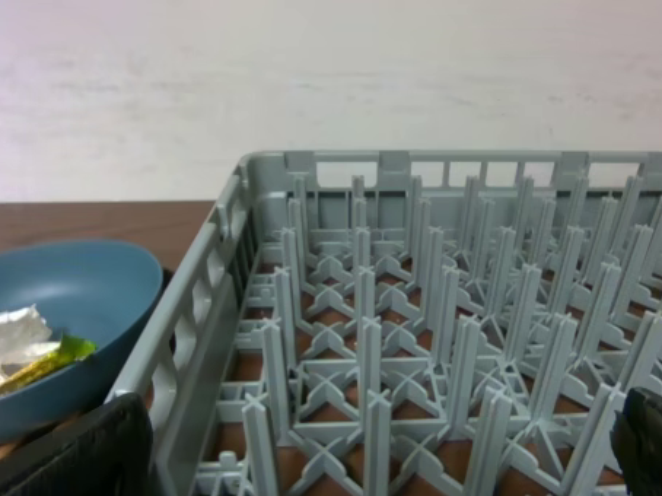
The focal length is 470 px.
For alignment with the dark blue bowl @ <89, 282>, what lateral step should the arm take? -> left: 9.6 inches
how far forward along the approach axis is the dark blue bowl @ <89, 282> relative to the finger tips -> about 11.1 inches
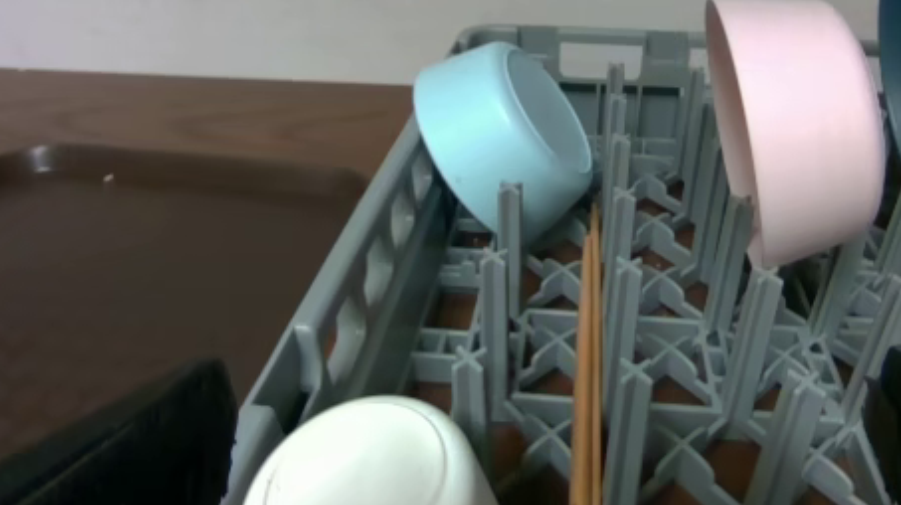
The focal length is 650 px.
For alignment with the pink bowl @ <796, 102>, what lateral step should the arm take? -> right: 3.5 inches
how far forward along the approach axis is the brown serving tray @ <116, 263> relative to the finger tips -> about 10.0 inches
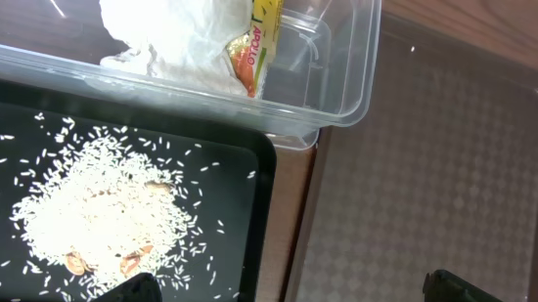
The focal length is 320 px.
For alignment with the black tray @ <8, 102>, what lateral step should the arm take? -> left: 9.3 inches
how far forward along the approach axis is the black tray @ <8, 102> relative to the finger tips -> about 7.6 inches
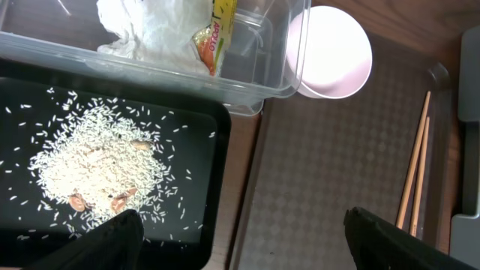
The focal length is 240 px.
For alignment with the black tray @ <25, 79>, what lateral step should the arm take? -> left: 9.4 inches
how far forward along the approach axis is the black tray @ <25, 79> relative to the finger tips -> about 7.6 inches
